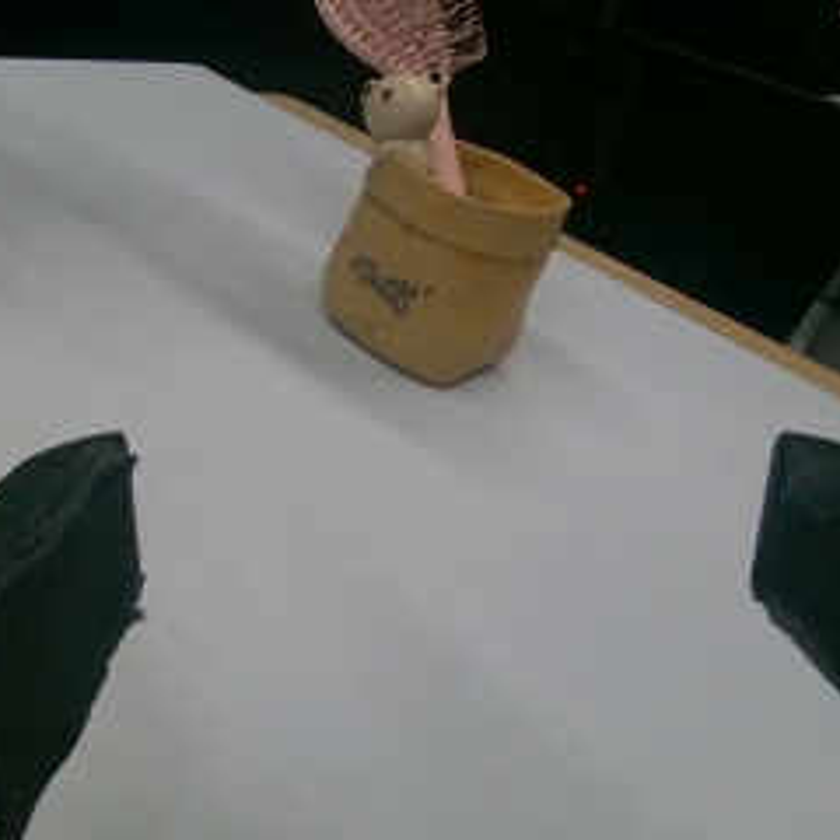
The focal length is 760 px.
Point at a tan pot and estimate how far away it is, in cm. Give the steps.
Position in the image: (439, 253)
Edges: (350, 219), (526, 297)
Size in the image = √((526 - 350)² + (297 - 219)²) = 193 px
Actual size ≈ 7.5 cm
Distance = focal length × actual size / size in the image = 760 × 7.5 / 193 = 29.5 cm
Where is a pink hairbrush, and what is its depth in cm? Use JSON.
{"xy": [414, 36], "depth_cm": 29.7}
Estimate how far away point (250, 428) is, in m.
0.255
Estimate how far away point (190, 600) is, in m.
0.192
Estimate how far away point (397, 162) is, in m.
0.276
